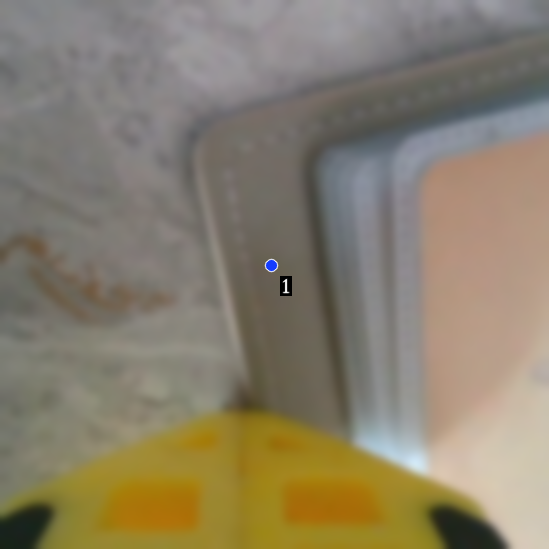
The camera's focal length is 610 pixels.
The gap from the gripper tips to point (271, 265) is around 3 cm.
